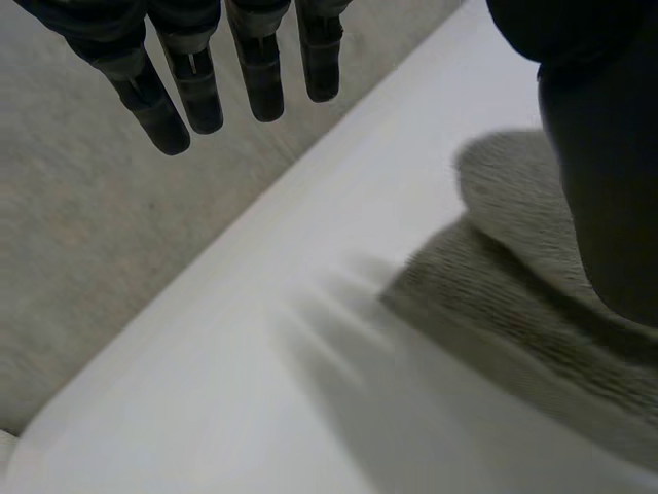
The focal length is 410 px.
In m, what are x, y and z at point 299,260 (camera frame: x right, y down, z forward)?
(-0.028, 0.010, 0.381)

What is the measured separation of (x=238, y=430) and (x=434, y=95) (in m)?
0.428

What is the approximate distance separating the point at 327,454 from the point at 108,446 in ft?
0.854

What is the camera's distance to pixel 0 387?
0.547 metres

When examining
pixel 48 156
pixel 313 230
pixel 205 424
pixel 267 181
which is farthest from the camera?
pixel 267 181

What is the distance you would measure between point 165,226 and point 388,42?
48.0cm

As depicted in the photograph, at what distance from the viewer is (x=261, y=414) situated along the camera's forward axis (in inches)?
10.17

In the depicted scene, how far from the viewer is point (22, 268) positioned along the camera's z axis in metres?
0.531

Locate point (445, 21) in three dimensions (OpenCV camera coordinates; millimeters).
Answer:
(207, -410, 715)

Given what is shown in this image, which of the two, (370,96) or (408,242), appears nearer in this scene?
(408,242)

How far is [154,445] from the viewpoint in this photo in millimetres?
311

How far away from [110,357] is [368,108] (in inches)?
20.26

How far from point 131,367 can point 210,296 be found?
12.3 cm

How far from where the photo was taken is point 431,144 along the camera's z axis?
0.392 meters

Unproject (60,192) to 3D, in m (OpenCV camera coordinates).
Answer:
(-0.359, -0.076, 0.532)

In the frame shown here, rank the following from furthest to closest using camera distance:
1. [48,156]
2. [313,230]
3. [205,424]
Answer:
[48,156] > [313,230] > [205,424]

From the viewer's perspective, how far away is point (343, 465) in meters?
0.195

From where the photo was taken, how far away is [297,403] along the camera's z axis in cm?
24.5

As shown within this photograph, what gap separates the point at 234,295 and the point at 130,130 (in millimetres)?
309

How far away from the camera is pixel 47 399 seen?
0.573 metres

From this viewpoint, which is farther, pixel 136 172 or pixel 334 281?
pixel 136 172

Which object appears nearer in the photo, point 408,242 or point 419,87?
point 408,242

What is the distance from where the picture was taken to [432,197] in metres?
0.317
